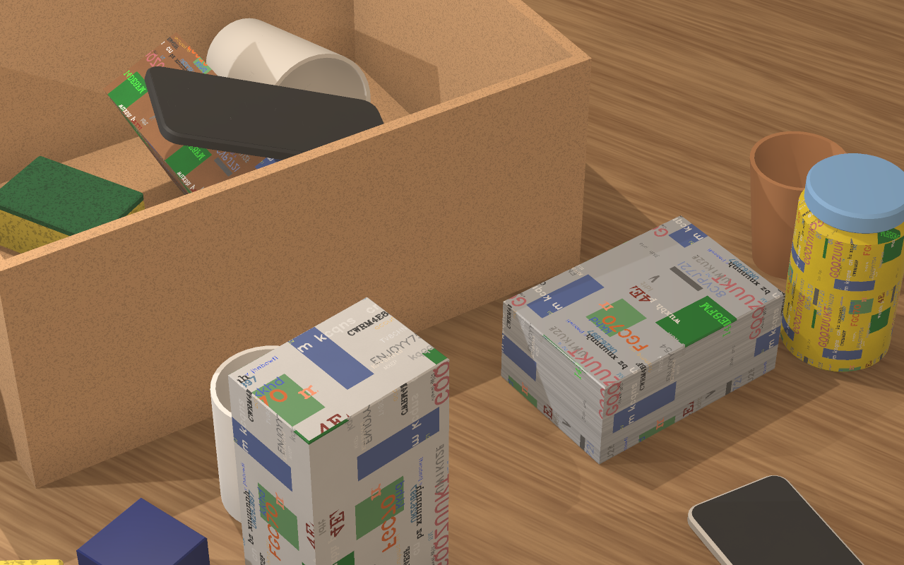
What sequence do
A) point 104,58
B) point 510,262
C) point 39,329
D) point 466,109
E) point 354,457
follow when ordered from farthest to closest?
point 104,58 > point 510,262 > point 466,109 > point 39,329 > point 354,457

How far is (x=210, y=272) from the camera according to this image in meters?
1.189

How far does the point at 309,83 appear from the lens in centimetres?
146.1

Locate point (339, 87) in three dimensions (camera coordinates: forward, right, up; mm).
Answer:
(1435, -81, 140)

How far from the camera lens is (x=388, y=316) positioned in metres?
1.071

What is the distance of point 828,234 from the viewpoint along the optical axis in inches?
48.18

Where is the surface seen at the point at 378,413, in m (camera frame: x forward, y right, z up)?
(1.027, -0.037, -0.067)

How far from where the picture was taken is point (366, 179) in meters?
1.217

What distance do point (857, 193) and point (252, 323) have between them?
0.379 metres

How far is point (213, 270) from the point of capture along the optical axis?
1.190m

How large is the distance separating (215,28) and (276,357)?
482mm

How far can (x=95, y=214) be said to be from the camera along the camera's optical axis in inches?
53.00

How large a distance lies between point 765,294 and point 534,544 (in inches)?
8.67

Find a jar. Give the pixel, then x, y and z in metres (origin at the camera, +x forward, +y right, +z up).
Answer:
(845,263), at (1.229, 0.241, 0.011)

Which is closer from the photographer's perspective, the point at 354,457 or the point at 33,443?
the point at 354,457

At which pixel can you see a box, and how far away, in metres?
(640, 337), 1.222 metres

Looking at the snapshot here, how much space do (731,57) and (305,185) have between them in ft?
1.645

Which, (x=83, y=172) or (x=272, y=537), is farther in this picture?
(x=83, y=172)

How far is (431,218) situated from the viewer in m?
1.268
